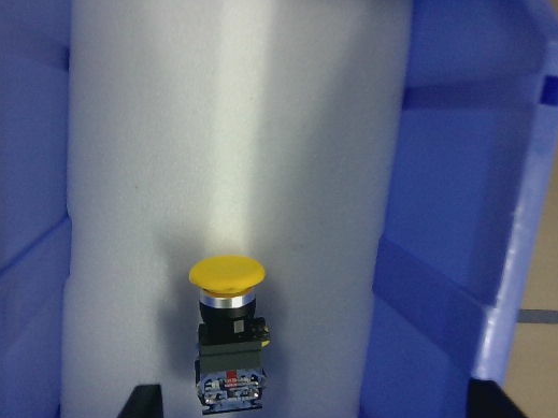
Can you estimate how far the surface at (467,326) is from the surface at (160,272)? approximately 15.8cm
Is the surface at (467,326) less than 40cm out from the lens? yes
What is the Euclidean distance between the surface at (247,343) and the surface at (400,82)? approximately 16.3cm
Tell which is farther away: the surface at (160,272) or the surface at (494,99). the surface at (160,272)
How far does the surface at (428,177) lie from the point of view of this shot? approximately 24.8cm
